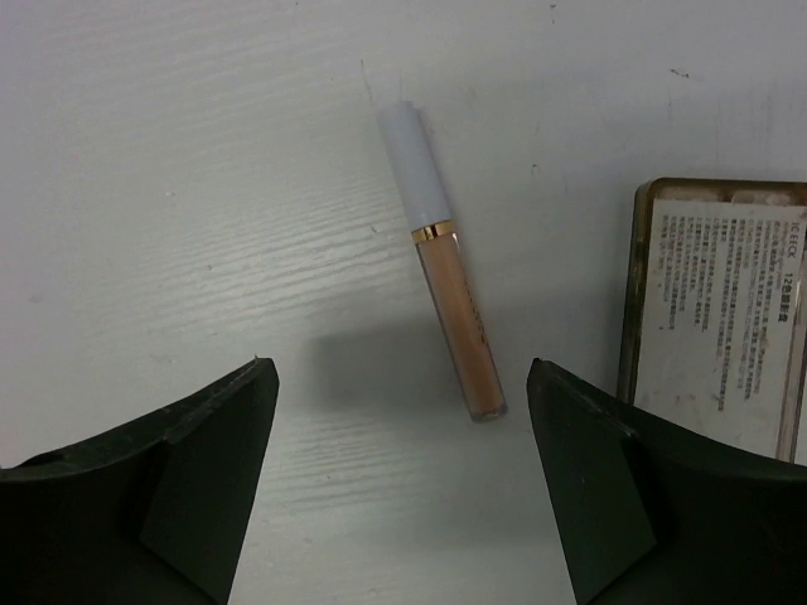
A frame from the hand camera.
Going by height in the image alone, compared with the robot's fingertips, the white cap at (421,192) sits higher.
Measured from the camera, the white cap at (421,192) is 15.9cm away.
